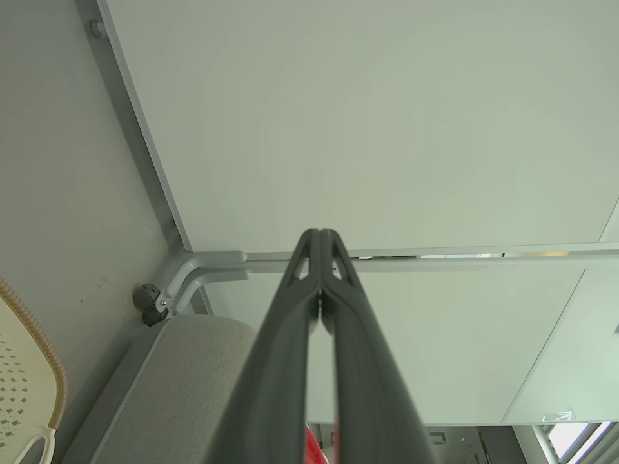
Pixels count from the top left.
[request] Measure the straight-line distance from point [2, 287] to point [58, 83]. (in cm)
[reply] 43.0 cm
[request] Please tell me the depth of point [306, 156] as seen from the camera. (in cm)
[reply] 73.5 cm
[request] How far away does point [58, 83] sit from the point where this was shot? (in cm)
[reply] 56.3 cm
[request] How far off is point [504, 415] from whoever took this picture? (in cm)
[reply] 139.7 cm
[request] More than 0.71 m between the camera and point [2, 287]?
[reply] nope
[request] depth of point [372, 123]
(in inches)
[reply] 26.7 in
